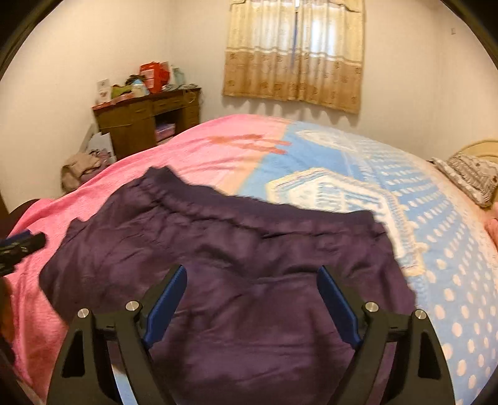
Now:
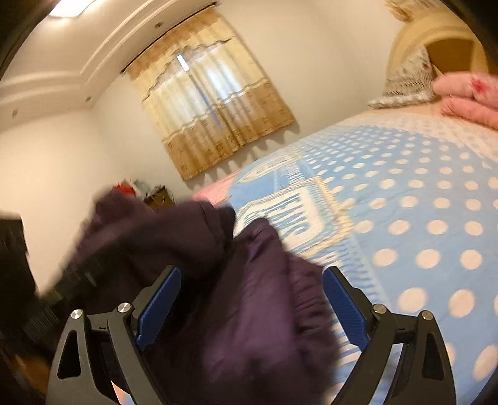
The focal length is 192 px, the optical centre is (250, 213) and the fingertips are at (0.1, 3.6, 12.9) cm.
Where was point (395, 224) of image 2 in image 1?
[447, 291]
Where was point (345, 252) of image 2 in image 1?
[421, 290]
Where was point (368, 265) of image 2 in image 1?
[431, 311]
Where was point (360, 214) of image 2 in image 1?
[429, 264]
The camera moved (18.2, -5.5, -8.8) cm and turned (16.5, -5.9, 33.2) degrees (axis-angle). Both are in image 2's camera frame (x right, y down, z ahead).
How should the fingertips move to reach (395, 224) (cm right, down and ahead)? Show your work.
Same point in image 1: (447, 291)
Lens distortion: too large to triangulate
Depth by eye ≈ 20.3 cm
Right of the camera ≈ 19.5 cm
Down from the camera ≈ 1.5 cm
From the fingertips = (right, down, depth) − fingertips = (19.5, 1.5, 20.3) − (0.1, 3.6, 12.9) = (19.4, -2.1, 7.4) cm
Between the fingers? no
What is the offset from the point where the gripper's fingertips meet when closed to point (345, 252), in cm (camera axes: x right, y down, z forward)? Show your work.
Same point in image 1: (421, 290)
Lens distortion: too large to triangulate
Depth by eye ≈ 22.2 cm
Right of the camera ≈ 12.3 cm
Down from the camera ≈ 4.9 cm
From the fingertips = (right, down, depth) − fingertips = (12.3, 4.9, 22.2) − (0.1, 3.6, 12.9) = (12.2, 1.3, 9.3) cm
Between the fingers? no
